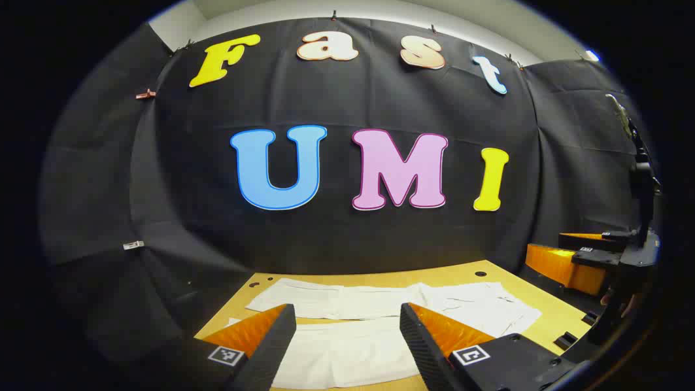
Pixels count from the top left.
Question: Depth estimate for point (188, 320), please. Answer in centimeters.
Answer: 55 centimeters

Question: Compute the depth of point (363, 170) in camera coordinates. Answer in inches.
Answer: 27 inches

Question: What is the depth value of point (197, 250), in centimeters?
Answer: 70 centimeters

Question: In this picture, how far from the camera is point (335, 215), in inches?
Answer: 28 inches

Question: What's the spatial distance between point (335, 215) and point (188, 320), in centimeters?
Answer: 86 centimeters

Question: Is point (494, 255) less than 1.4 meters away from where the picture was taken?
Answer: yep

